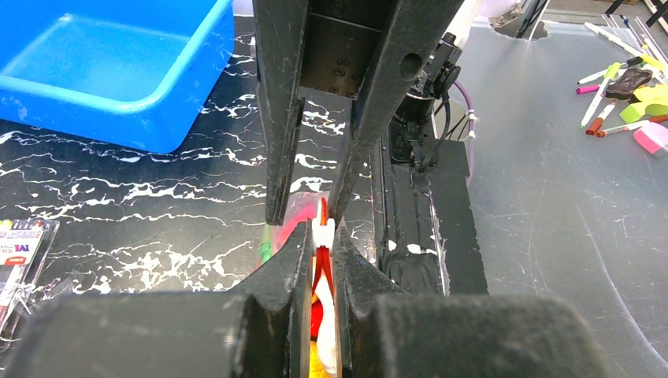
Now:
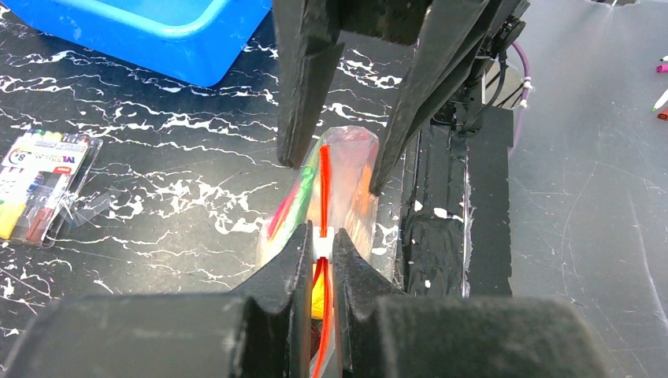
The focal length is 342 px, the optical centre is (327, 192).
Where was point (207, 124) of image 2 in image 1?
[171, 191]
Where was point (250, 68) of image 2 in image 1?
[209, 129]
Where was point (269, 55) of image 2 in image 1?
[226, 115]
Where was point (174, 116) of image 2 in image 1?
[135, 186]
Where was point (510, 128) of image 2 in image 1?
[465, 159]
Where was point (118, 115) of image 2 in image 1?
[74, 192]
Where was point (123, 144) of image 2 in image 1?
[82, 223]
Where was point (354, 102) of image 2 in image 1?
[316, 152]
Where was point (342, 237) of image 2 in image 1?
on the gripper
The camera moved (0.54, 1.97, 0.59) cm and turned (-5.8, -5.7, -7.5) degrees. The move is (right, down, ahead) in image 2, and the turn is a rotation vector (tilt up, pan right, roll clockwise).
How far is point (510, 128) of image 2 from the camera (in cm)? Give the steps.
In image 1: (465, 159)
Lens distortion: small
With the camera's turn undone = (465, 159) rotated by (5.8, 5.7, 7.5) degrees = (514, 143)
Parallax in y = 143 − 128 = 15 px
Pixels from centre = 143 − 192 = -49 px
Depth = (focal length × move down − pixels from centre × move ahead) / parallax = (342 × 1.97 − (-49) × 0.59) / 15 = (673.74 − (-28.91)) / 15 = 702.65 / 15 = 46.8 cm
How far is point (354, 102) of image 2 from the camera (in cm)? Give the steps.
In image 1: (316, 152)
Lens distortion: small
With the camera's turn undone = (316, 152) rotated by (5.8, 5.7, 7.5) degrees = (358, 117)
Parallax in y = 117 − 102 = 15 px
Pixels from centre = 117 − 192 = -75 px
Depth = (focal length × move down − pixels from centre × move ahead) / parallax = (342 × 1.97 − (-75) × 0.59) / 15 = (673.74 − (-44.25)) / 15 = 717.99 / 15 = 47.9 cm
